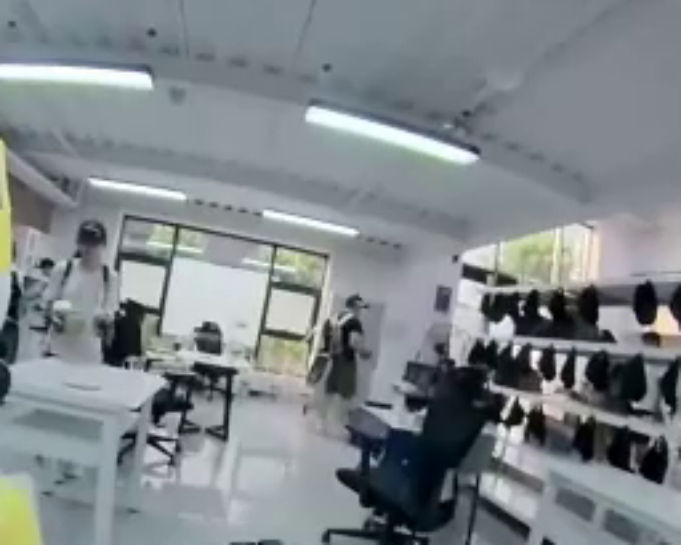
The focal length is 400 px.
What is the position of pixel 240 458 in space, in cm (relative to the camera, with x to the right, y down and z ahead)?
(-81.4, 156.1, 306.1)

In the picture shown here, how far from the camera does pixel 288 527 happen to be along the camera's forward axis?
6.688 ft

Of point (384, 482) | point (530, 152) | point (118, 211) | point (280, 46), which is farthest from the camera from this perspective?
point (118, 211)

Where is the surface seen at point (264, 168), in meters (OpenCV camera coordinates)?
(-0.813, -1.163, 4.410)

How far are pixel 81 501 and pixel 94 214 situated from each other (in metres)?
3.646

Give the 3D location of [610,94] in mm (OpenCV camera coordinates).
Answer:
(1666, -1122, 2278)

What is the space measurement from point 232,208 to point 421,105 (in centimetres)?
259.6

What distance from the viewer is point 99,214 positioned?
4327mm

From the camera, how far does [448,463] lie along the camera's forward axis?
5.803 feet

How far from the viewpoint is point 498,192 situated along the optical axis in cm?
404.2

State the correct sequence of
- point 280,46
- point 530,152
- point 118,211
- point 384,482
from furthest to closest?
1. point 118,211
2. point 530,152
3. point 280,46
4. point 384,482

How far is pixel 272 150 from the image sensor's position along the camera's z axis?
394.9 centimetres

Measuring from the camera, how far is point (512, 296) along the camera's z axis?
3390 millimetres

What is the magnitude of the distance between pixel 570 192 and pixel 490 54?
1.703 metres

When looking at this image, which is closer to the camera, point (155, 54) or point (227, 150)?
point (155, 54)

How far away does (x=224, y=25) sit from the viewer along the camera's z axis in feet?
7.489

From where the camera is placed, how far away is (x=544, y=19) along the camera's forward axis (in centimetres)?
187.8

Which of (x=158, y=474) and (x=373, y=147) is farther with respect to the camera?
(x=373, y=147)

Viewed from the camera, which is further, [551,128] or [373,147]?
[373,147]

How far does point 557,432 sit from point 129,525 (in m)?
2.869

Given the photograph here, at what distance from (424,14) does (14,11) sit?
8.185 ft

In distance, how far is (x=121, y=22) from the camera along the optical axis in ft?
7.180

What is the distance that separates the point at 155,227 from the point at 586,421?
15.008ft
